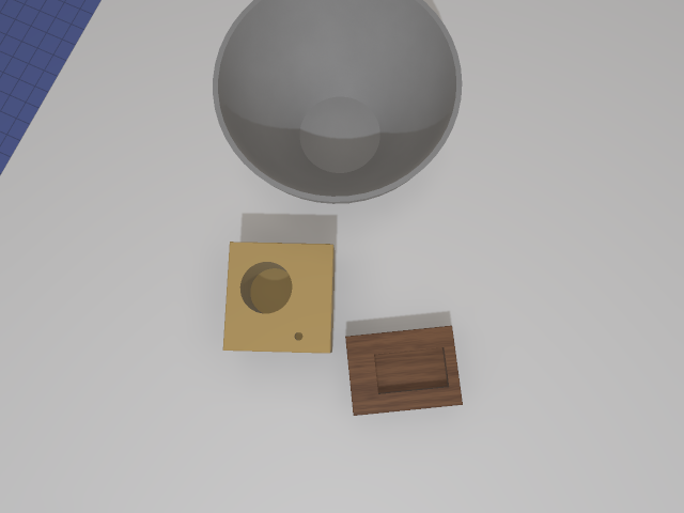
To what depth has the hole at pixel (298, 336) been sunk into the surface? 0.6 centimeters
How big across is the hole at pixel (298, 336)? 0.5 centimeters
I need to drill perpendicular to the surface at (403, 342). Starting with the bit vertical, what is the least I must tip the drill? 0°
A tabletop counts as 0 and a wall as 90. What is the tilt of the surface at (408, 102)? 58°
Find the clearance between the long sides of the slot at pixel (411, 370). 2.5 centimeters
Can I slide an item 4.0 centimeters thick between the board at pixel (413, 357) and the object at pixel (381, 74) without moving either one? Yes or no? yes
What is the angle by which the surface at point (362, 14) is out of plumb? 24°
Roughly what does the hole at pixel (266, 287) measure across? 3.2 centimeters
